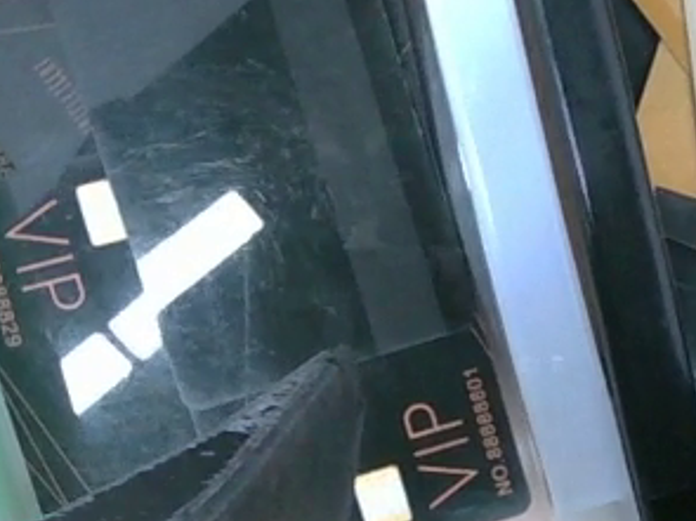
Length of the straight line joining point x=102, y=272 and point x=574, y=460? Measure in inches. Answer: Approx. 3.9 in
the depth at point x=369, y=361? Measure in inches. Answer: Approx. 7.4 in
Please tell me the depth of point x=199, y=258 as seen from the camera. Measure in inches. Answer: Approx. 7.4 in
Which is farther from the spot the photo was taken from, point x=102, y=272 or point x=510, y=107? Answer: Point x=102, y=272
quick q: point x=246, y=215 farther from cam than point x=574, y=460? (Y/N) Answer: Y
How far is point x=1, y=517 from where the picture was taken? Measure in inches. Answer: Approx. 7.7 in
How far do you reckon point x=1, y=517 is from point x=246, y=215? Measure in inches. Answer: Approx. 2.7 in
